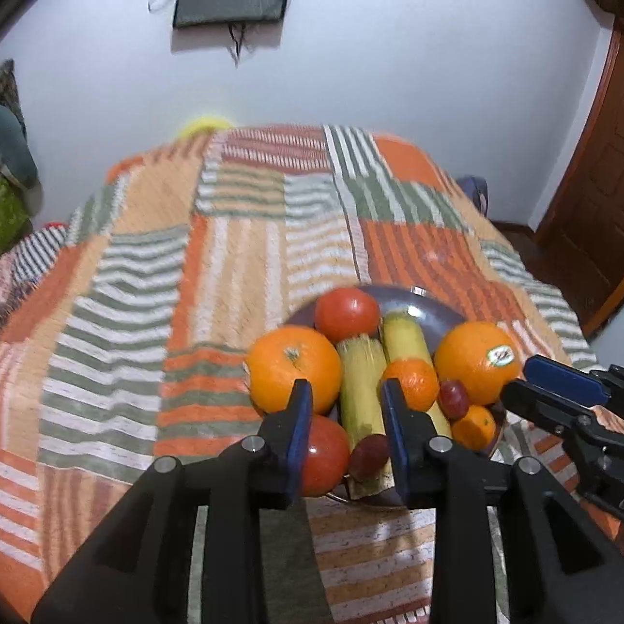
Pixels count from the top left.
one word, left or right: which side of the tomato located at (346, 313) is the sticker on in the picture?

right

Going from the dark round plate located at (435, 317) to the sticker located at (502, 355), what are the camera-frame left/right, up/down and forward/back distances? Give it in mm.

right: 28 millimeters, down: 24 millimeters and back: 76 millimeters

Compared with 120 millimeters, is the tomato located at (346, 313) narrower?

yep

